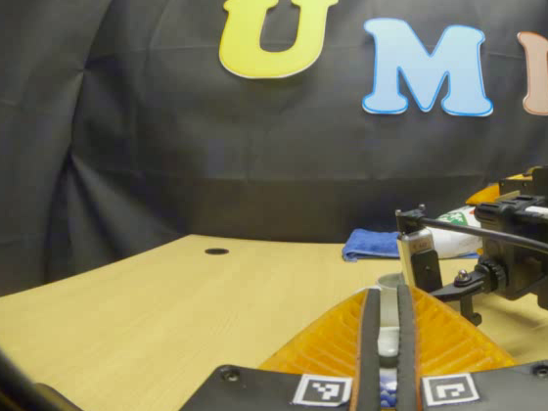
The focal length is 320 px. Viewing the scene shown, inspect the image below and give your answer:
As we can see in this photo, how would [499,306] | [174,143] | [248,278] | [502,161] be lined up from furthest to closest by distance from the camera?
[174,143]
[502,161]
[248,278]
[499,306]

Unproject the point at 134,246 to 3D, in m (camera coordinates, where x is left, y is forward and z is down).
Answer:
(0.464, 0.944, 0.161)

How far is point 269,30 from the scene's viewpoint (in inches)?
31.45

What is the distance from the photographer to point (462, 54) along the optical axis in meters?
0.664

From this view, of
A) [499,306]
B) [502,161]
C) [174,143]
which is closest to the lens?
[499,306]

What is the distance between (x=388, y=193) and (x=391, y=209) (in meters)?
0.052

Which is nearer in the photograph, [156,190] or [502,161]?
[502,161]

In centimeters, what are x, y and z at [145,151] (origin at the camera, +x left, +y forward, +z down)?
(40.3, 88.9, -16.2)

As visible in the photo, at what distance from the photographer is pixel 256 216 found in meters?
0.874

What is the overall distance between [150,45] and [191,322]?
3.042ft

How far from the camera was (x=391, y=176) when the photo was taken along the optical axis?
0.760 meters

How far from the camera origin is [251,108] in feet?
2.721

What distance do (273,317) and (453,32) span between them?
93.5cm

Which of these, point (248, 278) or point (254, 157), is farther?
point (254, 157)

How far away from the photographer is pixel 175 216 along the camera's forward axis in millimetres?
936

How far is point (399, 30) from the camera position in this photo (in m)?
0.707

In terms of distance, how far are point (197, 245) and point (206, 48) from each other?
2.091 feet

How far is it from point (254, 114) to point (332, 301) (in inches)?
23.52

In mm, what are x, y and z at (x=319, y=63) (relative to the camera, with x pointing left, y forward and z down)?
(-106, 776, -443)

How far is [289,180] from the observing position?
82.6 cm

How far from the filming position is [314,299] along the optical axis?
476mm

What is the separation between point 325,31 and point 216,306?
0.825 m

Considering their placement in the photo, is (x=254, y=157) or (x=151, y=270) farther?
(x=254, y=157)
